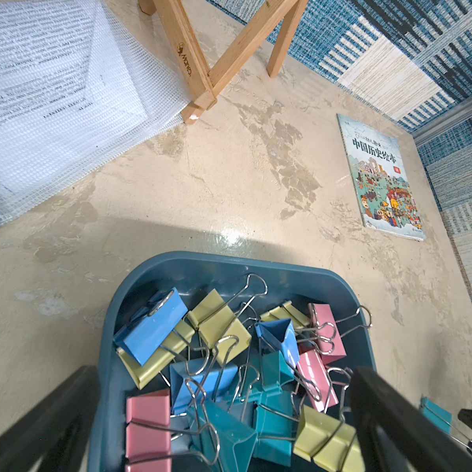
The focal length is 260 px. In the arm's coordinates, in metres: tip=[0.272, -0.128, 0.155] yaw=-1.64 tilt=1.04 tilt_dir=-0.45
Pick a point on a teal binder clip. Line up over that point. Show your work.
Teal binder clip: pixel (238, 435)
Where the gripper would land: (142, 374)
Error right in the picture ≈ 0.061 m
Error up in the picture ≈ -0.034 m
Picture right, in the arm's axes = (cos(yaw), sin(yaw)) = (cos(-1.64), sin(-1.64)) = (-0.069, -0.998)
Picture up, in the arm's axes = (-sin(yaw), cos(yaw)) = (0.998, -0.069)
Move = error right × picture right + error up × picture up = 0.061 × (-0.069, -0.998) + (-0.034) × (0.998, -0.069) = (-0.038, -0.059) m
Goal = tip + move = (0.272, -0.128) + (-0.038, -0.059) = (0.234, -0.187) m
Distance to move = √((-0.038)² + (-0.059)²) = 0.070 m
Lined up before the move (within 0.02 m)? 0.070 ≥ 0.02, so no
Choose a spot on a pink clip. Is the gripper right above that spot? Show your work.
Pink clip: pixel (149, 443)
Where the gripper would land: (142, 374)
Error right in the picture ≈ 0.013 m
Error up in the picture ≈ -0.038 m
Picture right, in the arm's axes = (cos(yaw), sin(yaw)) = (cos(-1.64), sin(-1.64)) = (-0.069, -0.998)
Picture up, in the arm's axes = (-sin(yaw), cos(yaw)) = (0.998, -0.069)
Move = error right × picture right + error up × picture up = 0.013 × (-0.069, -0.998) + (-0.038) × (0.998, -0.069) = (-0.039, -0.010) m
Goal = tip + move = (0.272, -0.128) + (-0.039, -0.010) = (0.233, -0.138) m
Distance to move = √((-0.039)² + (-0.010)²) = 0.040 m
Lined up (within 0.02 m)? 0.040 ≥ 0.02, so no
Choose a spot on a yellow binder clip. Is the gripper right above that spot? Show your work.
Yellow binder clip: pixel (285, 308)
Where the gripper would land: (142, 374)
Error right in the picture ≈ 0.147 m
Error up in the picture ≈ 0.055 m
Picture right, in the arm's axes = (cos(yaw), sin(yaw)) = (cos(-1.64), sin(-1.64)) = (-0.069, -0.998)
Picture up, in the arm's axes = (-sin(yaw), cos(yaw)) = (0.998, -0.069)
Move = error right × picture right + error up × picture up = 0.147 × (-0.069, -0.998) + 0.055 × (0.998, -0.069) = (0.045, -0.151) m
Goal = tip + move = (0.272, -0.128) + (0.045, -0.151) = (0.317, -0.279) m
Distance to move = √(0.045² + (-0.151)²) = 0.158 m
Lined up (within 0.02 m)? 0.158 ≥ 0.02, so no
